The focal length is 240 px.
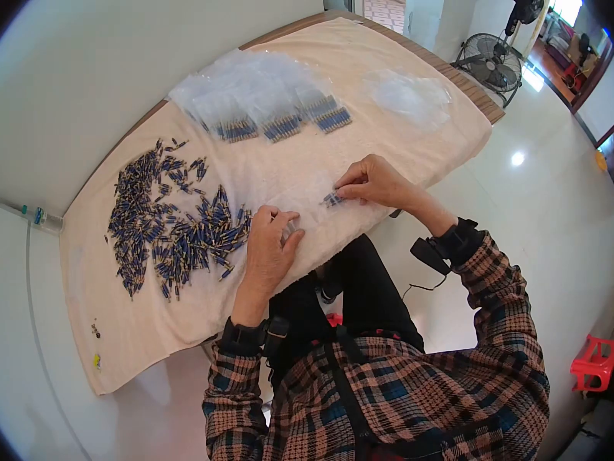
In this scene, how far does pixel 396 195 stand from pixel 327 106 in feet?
0.832

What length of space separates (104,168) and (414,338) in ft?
3.492

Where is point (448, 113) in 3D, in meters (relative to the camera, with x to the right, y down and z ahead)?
(0.299, -0.249, 0.389)

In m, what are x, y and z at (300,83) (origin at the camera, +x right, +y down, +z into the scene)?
(-0.013, -0.297, 0.413)

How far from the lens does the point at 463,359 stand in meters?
0.224

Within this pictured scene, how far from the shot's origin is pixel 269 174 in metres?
0.420

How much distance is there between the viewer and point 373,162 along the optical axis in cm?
31.9

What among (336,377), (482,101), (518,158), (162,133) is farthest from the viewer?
(518,158)

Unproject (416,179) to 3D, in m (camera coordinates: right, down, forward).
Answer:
(0.191, -0.089, 0.376)

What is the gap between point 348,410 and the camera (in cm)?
19.5

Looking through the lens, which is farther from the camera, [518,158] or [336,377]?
[518,158]

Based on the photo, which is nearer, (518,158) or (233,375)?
(233,375)

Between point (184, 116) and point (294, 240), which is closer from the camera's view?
point (294, 240)

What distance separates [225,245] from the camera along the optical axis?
391 mm

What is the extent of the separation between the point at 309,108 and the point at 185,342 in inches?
20.26

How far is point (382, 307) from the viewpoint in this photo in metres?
0.593

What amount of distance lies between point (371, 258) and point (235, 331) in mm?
449

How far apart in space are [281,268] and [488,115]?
1.887ft

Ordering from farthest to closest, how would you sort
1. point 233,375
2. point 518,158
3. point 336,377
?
point 518,158, point 233,375, point 336,377

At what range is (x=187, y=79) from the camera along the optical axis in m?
0.470

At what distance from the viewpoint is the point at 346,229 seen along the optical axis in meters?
0.373

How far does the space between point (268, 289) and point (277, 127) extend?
0.303 m

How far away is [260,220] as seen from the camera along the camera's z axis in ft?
1.143
